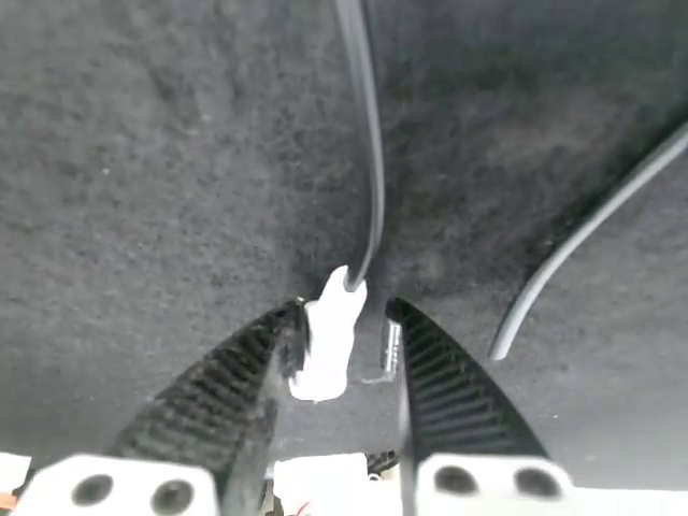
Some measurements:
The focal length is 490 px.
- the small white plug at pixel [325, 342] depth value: 5 in
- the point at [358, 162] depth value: 3 in
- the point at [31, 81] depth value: 3 in
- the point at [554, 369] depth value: 6 in
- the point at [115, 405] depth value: 7 in
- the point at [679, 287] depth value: 5 in
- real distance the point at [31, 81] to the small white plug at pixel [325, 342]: 3 in
